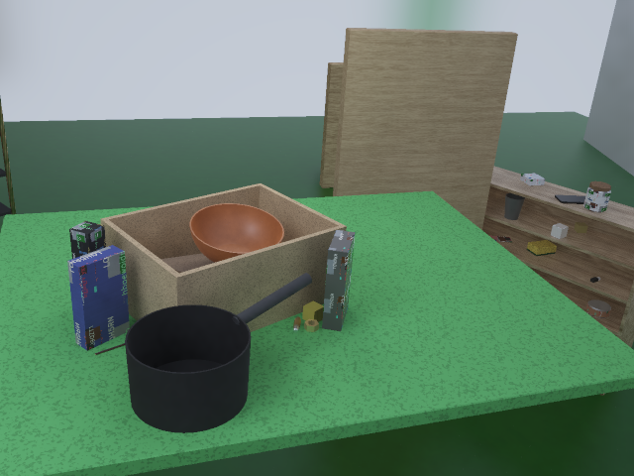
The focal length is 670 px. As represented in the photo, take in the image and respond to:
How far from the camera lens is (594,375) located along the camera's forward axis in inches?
49.42

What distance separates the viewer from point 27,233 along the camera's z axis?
1649 millimetres

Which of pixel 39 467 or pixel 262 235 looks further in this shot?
pixel 262 235

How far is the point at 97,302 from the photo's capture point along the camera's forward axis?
3.953 feet

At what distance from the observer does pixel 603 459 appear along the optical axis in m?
2.214

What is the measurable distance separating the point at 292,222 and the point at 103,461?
0.693 metres

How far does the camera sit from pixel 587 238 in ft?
8.275

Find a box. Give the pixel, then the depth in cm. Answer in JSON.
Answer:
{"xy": [99, 297], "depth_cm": 120.4}

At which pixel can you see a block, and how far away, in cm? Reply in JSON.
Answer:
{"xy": [313, 311], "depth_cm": 134.2}

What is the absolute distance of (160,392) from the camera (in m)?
1.011

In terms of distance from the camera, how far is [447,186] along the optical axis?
8.240 feet

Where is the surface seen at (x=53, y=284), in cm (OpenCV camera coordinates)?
(-56.4, 9.9, 143.4)

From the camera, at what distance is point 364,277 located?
155.4 cm

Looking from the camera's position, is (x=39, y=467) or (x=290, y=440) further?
(x=290, y=440)

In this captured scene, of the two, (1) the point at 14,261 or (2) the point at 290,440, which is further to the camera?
(1) the point at 14,261

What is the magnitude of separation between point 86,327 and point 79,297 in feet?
0.204

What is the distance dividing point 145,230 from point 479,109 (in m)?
1.454

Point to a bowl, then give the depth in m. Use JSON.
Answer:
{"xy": [234, 230], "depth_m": 1.445}

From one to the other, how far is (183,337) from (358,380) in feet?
1.051

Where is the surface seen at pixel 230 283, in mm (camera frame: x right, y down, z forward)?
(-160, 83, 1230)
